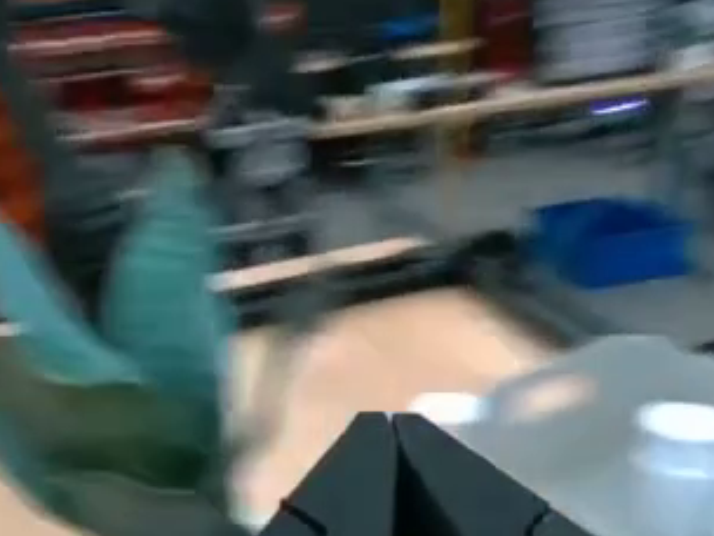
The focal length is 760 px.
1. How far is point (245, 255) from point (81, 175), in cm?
about 165.5 centimeters
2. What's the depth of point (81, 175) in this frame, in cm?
about 68.1 centimeters
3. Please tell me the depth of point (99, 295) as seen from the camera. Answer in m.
about 0.681 meters
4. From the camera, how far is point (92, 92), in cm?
about 212.8 centimeters
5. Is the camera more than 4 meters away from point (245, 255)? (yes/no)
no
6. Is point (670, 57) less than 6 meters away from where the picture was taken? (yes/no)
yes
